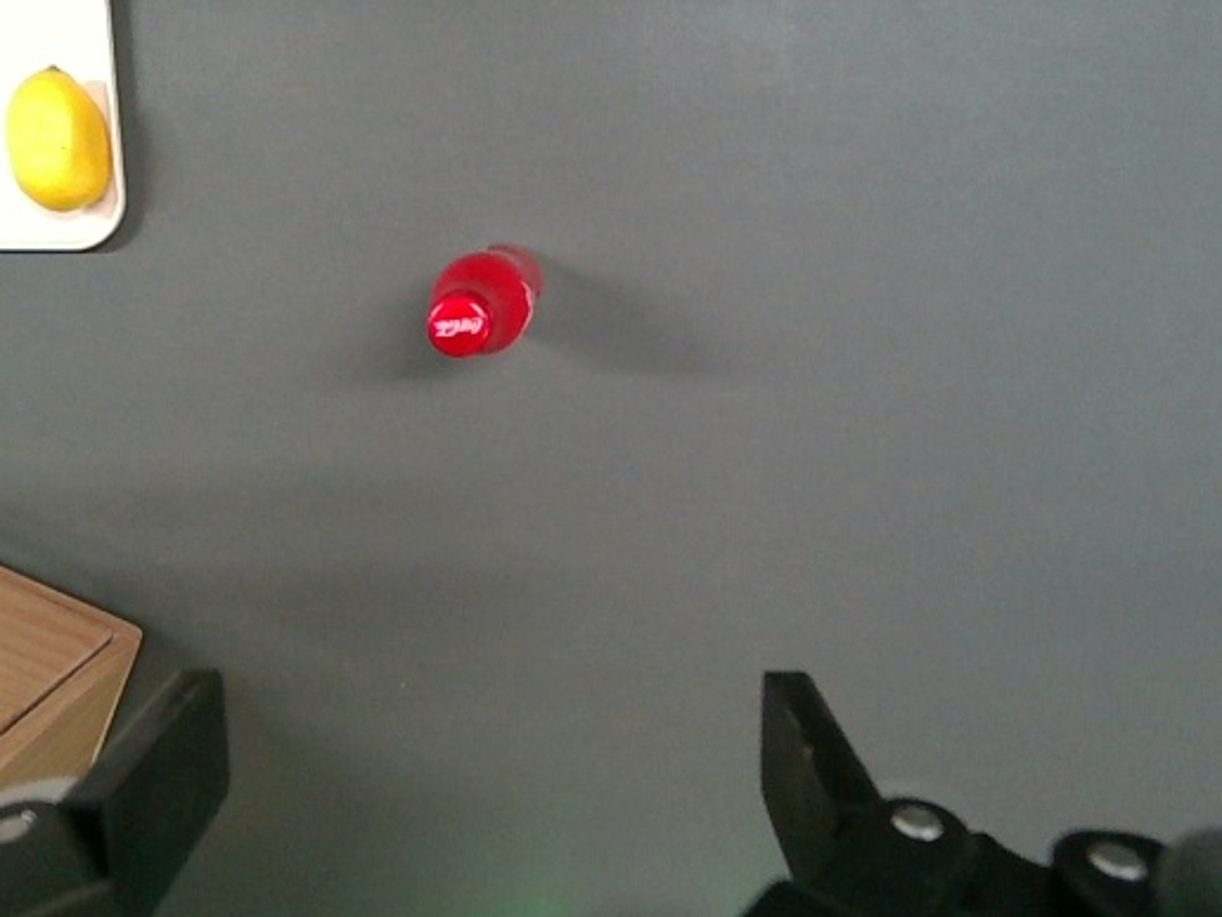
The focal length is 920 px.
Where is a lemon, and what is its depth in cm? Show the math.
Location: (53, 124)
Opposite edges: (46, 70), (69, 210)
Apparent size = √((69 - 46)² + (210 - 70)²) = 142 px
Physical size ≈ 8.1 cm
Depth = focal length · physical size / apparent size = 920 · 8.1 / 142 = 52.5 cm
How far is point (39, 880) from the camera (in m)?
0.09
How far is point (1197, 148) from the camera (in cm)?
54.7
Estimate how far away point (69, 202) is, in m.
0.55
